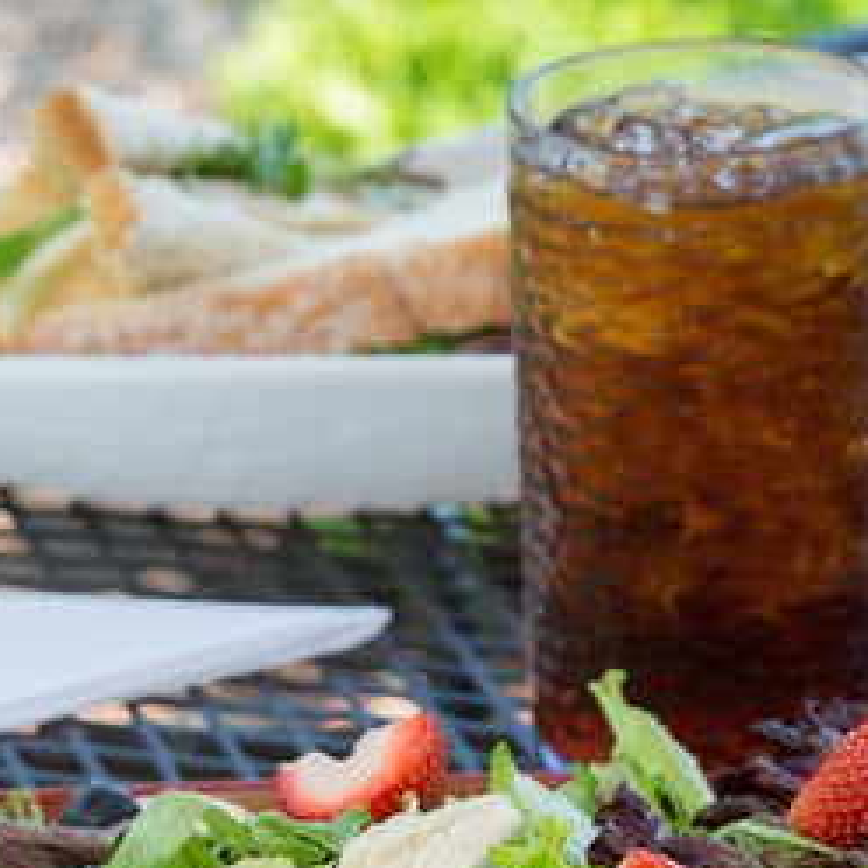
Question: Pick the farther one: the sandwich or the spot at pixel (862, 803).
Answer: the sandwich

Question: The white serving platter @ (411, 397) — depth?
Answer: 1264mm

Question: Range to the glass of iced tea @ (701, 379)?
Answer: 1119mm

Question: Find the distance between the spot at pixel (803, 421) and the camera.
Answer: 1125mm

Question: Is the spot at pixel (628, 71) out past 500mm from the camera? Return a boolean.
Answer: true

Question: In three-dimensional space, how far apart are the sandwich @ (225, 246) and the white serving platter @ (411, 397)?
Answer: 84mm

